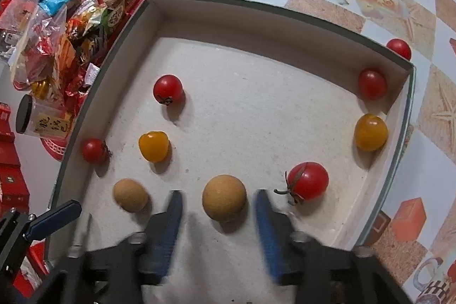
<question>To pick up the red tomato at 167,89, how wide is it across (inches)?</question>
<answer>0.8 in</answer>
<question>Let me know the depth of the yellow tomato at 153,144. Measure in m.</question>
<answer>0.139 m</answer>
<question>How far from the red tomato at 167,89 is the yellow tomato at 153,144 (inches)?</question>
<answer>1.5 in</answer>
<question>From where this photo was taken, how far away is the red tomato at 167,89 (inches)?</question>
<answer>5.6 in</answer>
